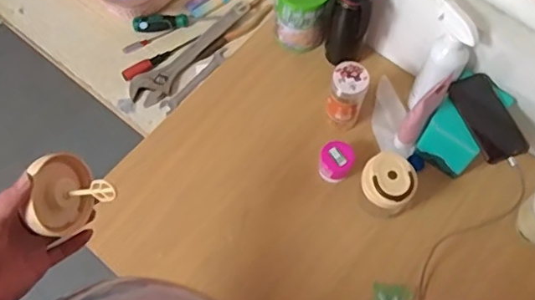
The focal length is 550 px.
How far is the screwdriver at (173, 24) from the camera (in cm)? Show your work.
Opposite edges: (132, 27), (215, 17)
True size across the view ≈ 16.7 cm
Apparent size = √((215 - 132)² + (27 - 17)²) = 84 px
Depth = focal length × true size / apparent size = 550 × 16.7 / 84 = 109.3 cm
